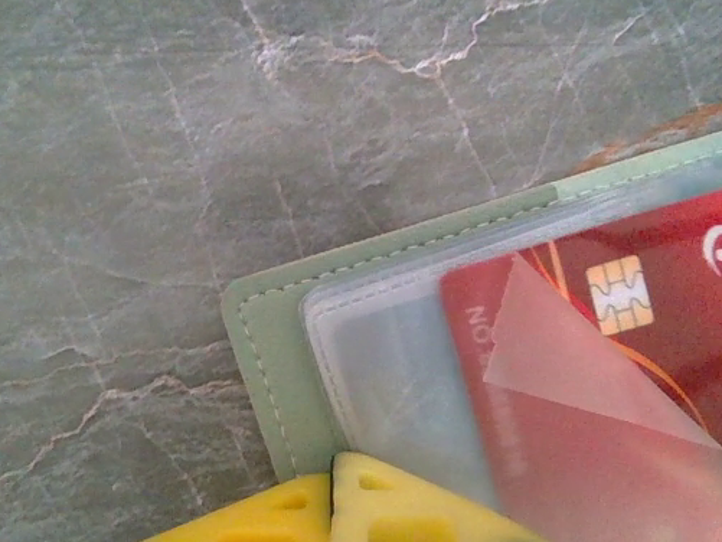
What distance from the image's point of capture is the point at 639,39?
9.7 centimetres

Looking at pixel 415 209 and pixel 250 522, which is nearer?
pixel 250 522

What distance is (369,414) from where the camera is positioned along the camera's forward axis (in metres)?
0.092

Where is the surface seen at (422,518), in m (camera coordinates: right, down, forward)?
(0.008, 0.031, 0.071)

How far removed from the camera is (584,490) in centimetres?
8.9

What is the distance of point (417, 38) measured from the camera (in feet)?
0.305

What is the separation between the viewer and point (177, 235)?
0.091 metres

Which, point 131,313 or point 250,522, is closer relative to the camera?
point 250,522

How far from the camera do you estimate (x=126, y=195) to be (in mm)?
90

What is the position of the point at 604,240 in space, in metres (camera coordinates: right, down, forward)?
(0.038, -0.005, 0.091)

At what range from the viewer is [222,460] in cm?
9.5

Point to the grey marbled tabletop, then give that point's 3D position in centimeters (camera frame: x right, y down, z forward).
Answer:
(90,147), at (-4.4, -2.0, 8.8)

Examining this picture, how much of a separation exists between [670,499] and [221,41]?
10.0 centimetres

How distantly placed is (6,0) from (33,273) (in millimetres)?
43

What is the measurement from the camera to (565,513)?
0.090 meters

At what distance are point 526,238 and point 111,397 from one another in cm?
7.3

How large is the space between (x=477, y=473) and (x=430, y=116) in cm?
5.8
